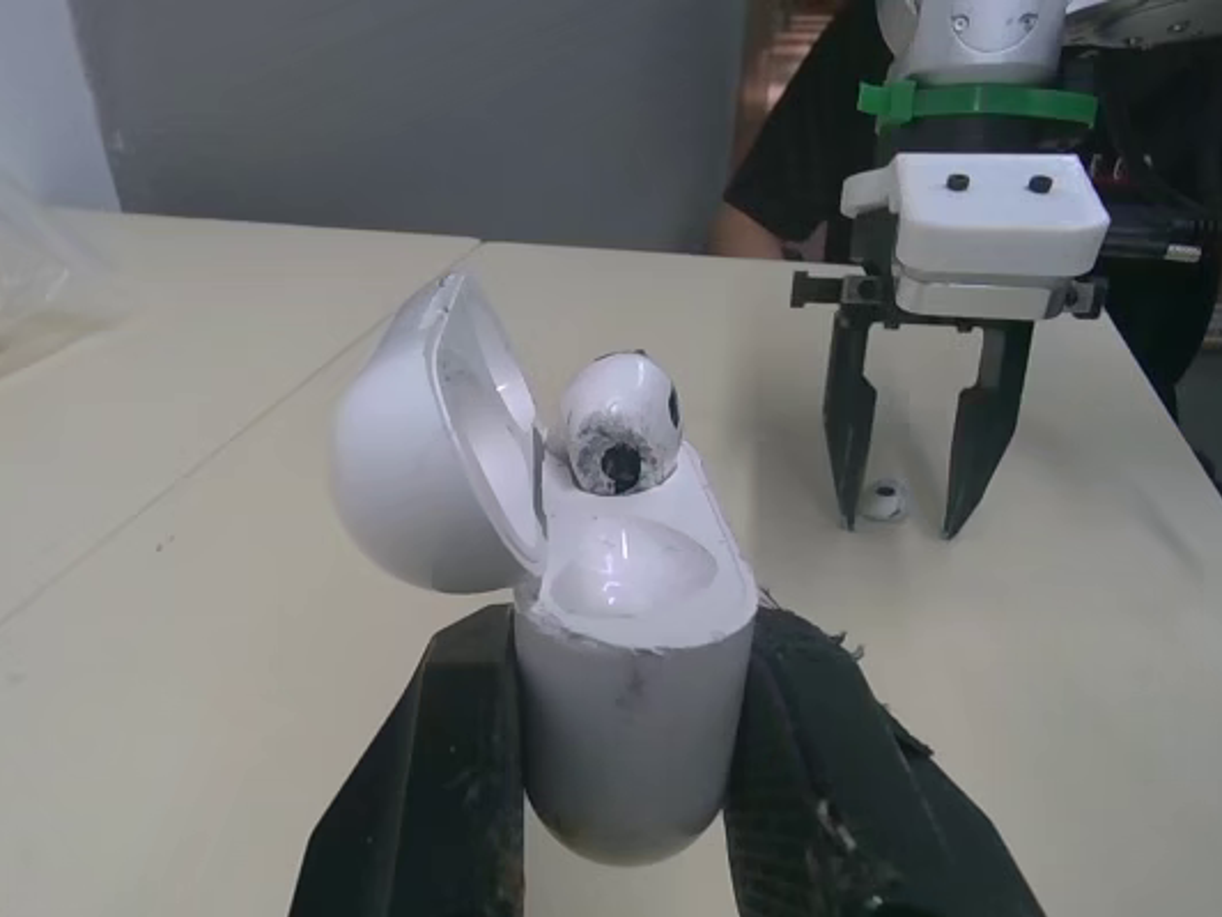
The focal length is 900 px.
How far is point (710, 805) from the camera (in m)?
0.080
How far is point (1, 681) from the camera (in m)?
0.262
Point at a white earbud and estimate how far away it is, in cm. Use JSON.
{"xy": [621, 403], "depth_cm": 8.5}
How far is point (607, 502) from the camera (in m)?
0.084
